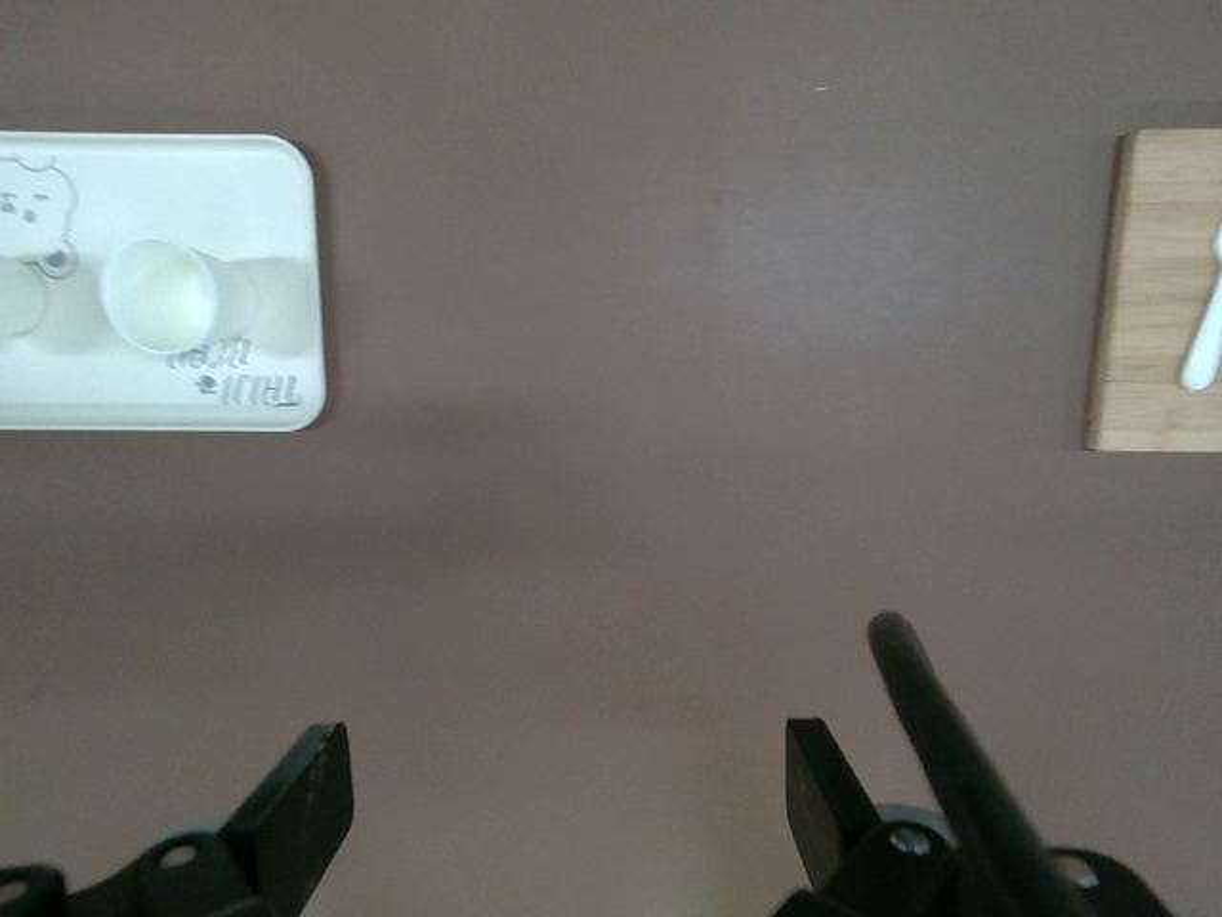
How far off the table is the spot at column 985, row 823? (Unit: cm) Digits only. 49.1
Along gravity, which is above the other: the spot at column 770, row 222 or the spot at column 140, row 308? spot at column 140, row 308
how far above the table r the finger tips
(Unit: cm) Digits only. 43.0
